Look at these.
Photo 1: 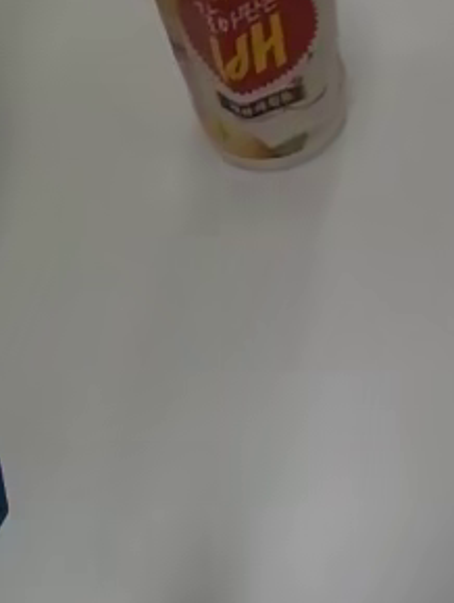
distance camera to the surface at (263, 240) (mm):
341
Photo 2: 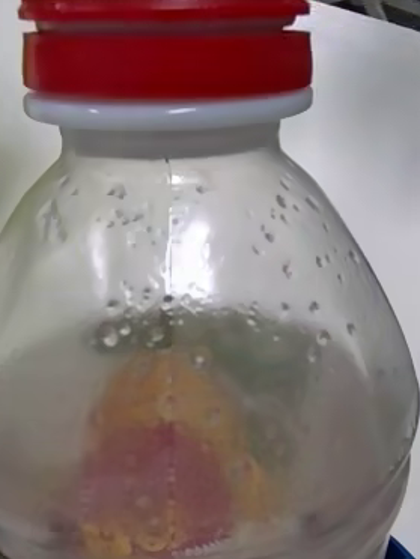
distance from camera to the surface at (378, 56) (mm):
695
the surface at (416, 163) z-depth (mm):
572
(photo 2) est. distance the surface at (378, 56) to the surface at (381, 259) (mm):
325
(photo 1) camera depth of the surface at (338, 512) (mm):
295
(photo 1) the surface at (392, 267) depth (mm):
326
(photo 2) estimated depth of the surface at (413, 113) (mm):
630
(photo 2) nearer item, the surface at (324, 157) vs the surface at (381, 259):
surface at (381, 259)
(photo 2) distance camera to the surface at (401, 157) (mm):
575
